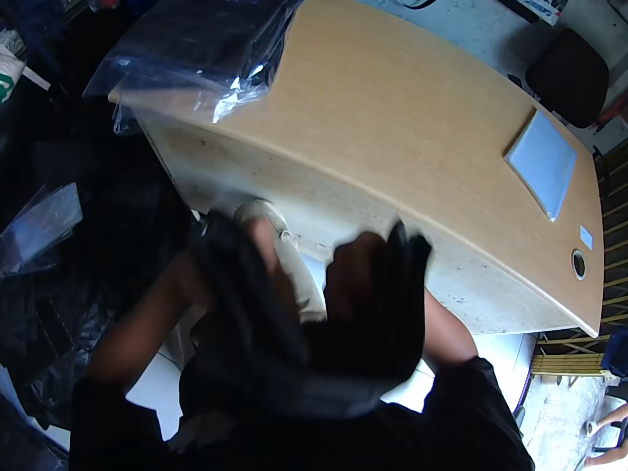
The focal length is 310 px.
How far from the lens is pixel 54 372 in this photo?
0.722 meters

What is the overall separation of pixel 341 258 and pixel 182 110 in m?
0.406

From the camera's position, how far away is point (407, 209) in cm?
47.1

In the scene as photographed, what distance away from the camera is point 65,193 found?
837 mm

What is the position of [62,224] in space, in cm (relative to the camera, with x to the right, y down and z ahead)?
(-85.4, -5.4, 80.5)

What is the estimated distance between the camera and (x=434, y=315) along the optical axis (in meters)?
0.340

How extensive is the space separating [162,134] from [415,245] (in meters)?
0.578

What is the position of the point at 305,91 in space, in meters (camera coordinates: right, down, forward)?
(-0.007, -0.254, 0.507)

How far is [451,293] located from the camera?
77.5cm

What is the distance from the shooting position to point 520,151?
1.842ft

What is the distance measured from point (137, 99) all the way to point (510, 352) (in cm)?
176.3

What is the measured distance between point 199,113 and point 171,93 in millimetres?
66

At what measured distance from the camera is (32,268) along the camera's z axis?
745 mm

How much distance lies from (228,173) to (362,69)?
1.238 feet

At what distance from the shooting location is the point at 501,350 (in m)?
1.264

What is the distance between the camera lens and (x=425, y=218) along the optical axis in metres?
0.472

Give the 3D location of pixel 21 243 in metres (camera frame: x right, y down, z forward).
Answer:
(-1.038, 0.005, 0.736)
